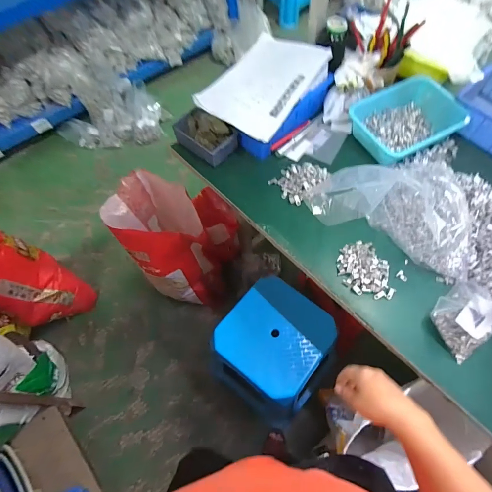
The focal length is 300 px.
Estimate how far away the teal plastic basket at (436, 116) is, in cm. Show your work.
Opposite edges: (359, 143), (453, 96)
True size: about 27.2 cm
Size in the image = sqrt((453 - 359)^2 + (143 - 96)^2) = 105 px
Distance = focal length * true size / size in the image = 300 * 27.2 / 105 = 77.7 cm
